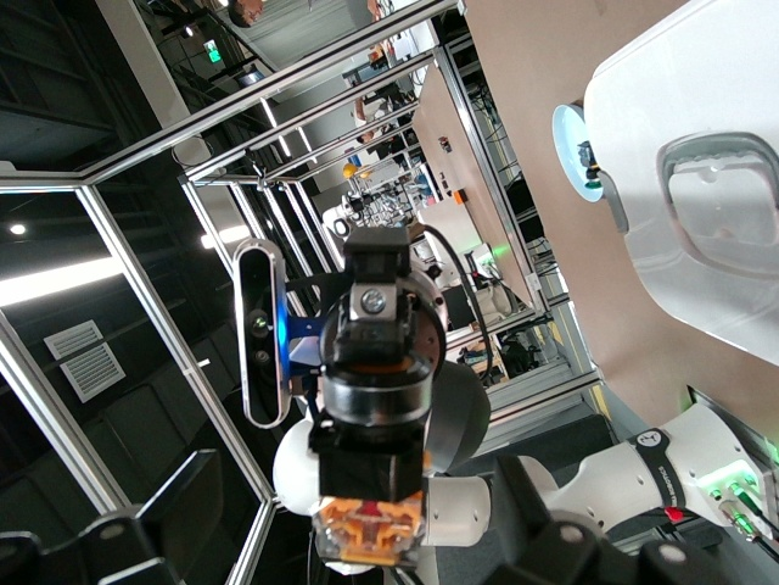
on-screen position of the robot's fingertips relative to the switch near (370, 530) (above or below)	Above.
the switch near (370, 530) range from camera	296 millimeters.
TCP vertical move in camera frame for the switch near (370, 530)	Down.
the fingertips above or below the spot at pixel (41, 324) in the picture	Below.
